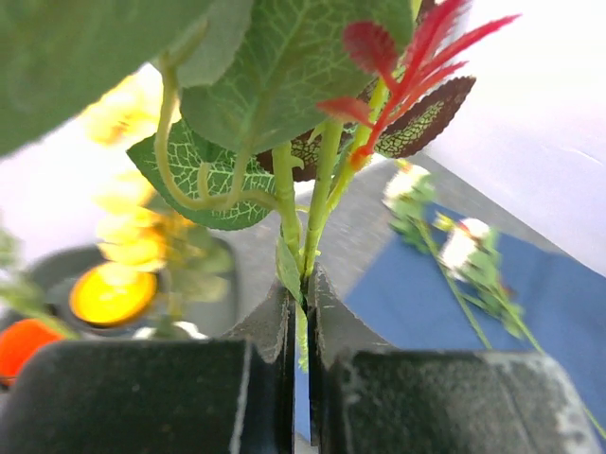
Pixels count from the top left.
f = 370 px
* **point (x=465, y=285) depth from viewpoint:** 67.2 centimetres.
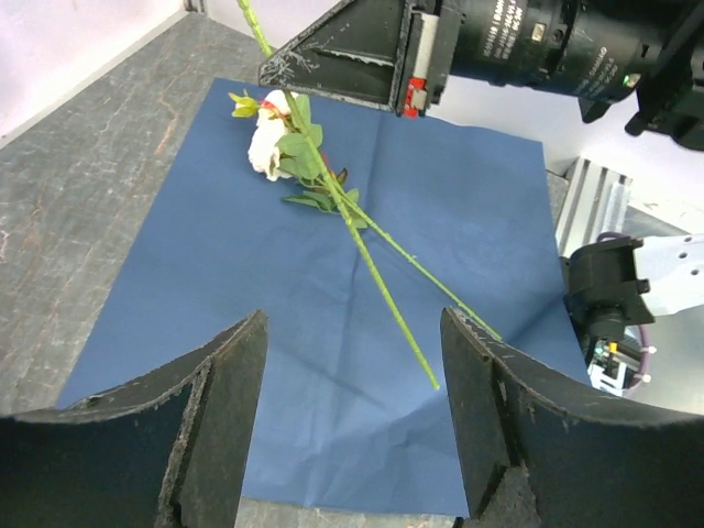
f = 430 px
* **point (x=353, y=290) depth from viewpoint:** 52.5 centimetres.
